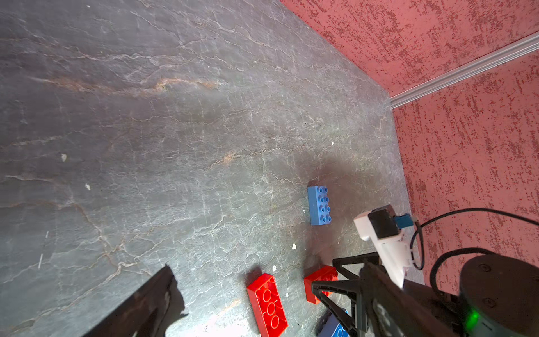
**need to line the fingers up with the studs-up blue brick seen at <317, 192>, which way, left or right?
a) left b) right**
b)

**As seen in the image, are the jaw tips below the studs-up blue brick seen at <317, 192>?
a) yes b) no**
a)

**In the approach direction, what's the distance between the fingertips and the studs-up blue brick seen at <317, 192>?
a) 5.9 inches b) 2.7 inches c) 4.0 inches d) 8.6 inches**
d)

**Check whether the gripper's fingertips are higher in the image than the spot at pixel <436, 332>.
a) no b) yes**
b)

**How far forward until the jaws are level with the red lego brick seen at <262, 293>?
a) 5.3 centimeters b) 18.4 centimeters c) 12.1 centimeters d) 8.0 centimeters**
d)

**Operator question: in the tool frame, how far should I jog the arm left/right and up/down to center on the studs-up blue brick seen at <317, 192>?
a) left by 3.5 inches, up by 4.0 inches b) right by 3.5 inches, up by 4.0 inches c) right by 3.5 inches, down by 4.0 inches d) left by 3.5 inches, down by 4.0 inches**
c)

